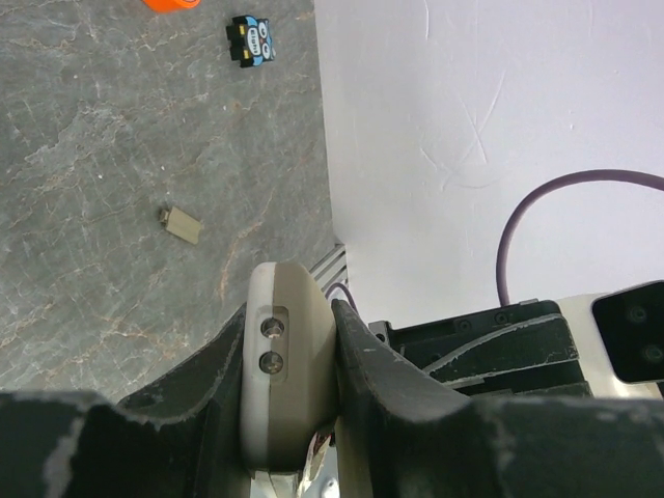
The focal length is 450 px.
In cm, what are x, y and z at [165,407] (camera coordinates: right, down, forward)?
(-2.5, 2.4, 6.5)

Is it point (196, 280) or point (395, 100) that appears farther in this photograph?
point (395, 100)

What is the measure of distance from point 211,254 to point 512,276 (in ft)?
1.695

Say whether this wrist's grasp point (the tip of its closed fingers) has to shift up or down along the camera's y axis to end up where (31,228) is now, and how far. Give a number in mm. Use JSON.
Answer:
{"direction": "up", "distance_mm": 33}

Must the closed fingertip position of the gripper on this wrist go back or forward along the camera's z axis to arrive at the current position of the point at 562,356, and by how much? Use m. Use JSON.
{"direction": "forward", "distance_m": 0.060}

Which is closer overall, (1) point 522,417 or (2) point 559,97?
(1) point 522,417

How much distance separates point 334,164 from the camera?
799mm

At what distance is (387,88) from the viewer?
0.732m

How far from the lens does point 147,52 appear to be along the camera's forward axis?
1.264ft

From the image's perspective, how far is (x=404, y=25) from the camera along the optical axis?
693 mm

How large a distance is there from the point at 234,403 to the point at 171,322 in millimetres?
381

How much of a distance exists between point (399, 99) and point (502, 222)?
259mm

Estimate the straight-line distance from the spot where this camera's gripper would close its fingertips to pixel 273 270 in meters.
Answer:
0.045

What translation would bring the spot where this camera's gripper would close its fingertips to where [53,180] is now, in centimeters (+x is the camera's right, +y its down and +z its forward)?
(-18.9, -6.9, 16.1)

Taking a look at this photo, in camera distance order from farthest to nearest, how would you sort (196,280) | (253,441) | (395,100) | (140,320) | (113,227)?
(395,100)
(196,280)
(140,320)
(113,227)
(253,441)

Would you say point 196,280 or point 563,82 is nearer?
point 196,280

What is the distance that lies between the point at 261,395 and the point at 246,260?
0.468 meters

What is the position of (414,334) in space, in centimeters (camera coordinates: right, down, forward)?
(4.5, 4.7, 25.0)

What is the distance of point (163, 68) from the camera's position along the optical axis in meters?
0.404

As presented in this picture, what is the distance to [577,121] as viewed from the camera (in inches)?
25.95

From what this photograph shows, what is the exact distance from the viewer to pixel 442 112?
71.8 cm

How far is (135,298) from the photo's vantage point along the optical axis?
1.274 ft

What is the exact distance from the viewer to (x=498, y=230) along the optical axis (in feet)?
2.459

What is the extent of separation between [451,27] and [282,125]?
29.4cm

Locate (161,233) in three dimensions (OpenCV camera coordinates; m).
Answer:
(-0.162, -0.014, 0.414)

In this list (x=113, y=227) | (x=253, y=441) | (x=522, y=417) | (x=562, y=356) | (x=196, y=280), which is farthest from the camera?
(x=196, y=280)

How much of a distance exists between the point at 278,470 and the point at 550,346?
0.528 feet
